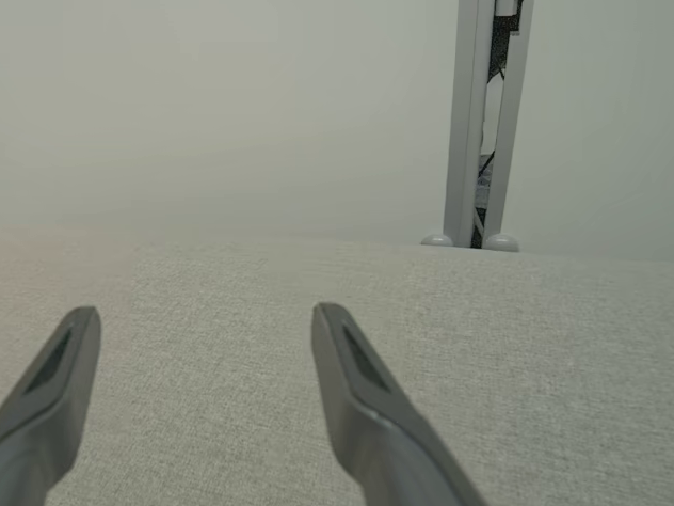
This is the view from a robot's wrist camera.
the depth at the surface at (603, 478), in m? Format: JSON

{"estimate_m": 0.234}

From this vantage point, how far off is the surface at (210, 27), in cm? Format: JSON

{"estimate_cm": 62.4}

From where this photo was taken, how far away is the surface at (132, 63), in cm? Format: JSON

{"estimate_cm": 65.9}

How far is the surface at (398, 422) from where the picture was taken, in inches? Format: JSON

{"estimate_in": 3.3}

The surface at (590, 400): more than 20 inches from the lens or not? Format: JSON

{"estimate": false}

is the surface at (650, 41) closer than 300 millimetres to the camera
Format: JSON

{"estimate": false}

